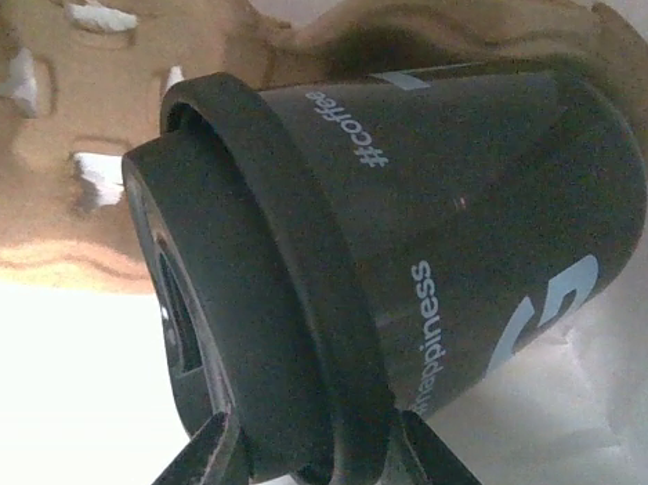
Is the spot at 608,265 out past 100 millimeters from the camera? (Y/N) Y
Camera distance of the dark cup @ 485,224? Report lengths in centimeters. 10.3 centimeters
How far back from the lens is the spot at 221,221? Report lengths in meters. 0.086 meters
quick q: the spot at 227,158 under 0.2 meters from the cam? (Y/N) Y
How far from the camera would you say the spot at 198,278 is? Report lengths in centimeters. 8.3 centimeters
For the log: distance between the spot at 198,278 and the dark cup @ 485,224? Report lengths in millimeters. 54 millimeters
